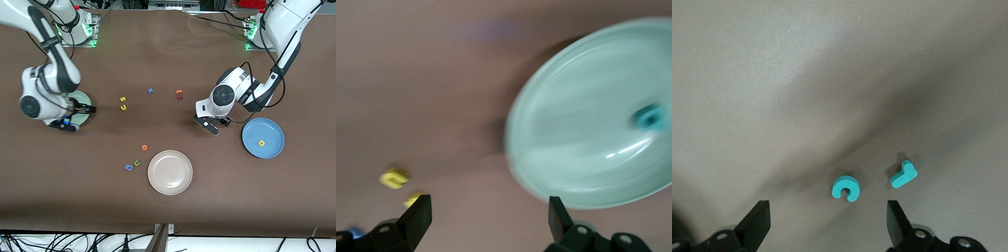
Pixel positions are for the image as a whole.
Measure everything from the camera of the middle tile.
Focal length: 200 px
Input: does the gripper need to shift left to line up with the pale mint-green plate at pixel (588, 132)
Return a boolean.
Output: False
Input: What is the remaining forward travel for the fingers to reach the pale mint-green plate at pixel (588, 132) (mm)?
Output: 51 mm.
